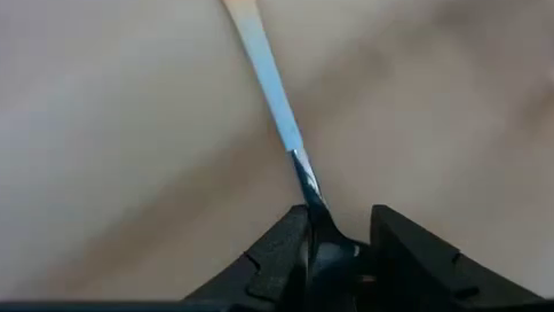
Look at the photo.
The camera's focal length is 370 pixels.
depth reading for the thin utensil near column 263, row 72 (centimetres): 10.6
3D dist the spot at pixel column 364, row 51 to the thin utensil near column 263, row 72 (centimetres): 3.1
depth of the spot at pixel column 527, row 141 (centimetres): 11.1
the spot at pixel column 85, row 297 camera range (centimetres): 10.0
distance from camera to the spot at pixel column 445, row 200 (centimetres): 10.8
